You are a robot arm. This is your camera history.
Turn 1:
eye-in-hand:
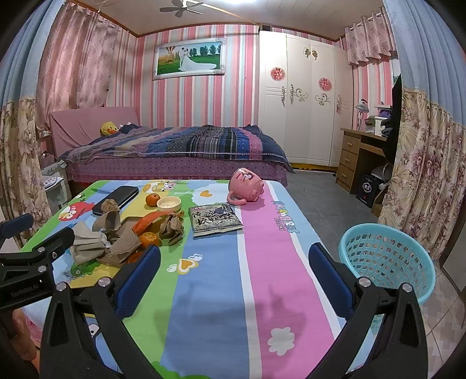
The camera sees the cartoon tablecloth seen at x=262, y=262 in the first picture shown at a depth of 27 cm.
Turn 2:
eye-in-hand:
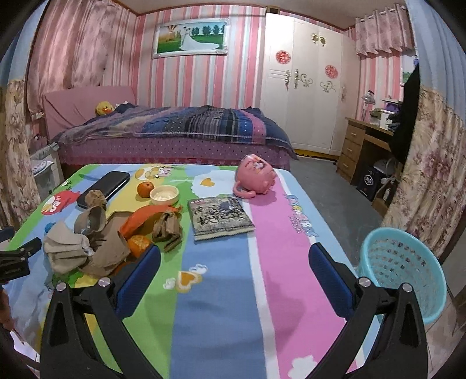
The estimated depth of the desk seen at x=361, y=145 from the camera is 156 cm.
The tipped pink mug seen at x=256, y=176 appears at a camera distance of 38 cm.
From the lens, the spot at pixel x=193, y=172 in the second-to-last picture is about 123 cm away.
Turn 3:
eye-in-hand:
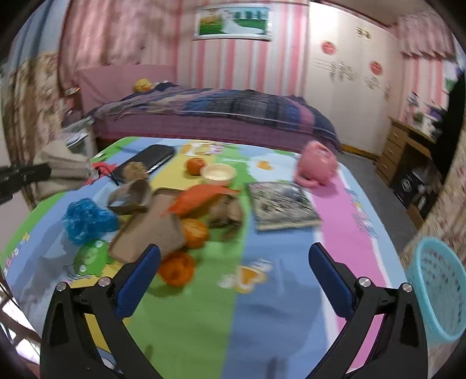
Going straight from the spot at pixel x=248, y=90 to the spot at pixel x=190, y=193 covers 288 cm.
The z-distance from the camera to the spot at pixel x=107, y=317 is 4 cm.
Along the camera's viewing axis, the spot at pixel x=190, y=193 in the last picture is 22 cm out.
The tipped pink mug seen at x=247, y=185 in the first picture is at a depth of 45 cm.
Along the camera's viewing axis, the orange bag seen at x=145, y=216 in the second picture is 24 cm out.
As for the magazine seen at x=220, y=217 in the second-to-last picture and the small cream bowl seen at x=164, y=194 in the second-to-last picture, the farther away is the small cream bowl.
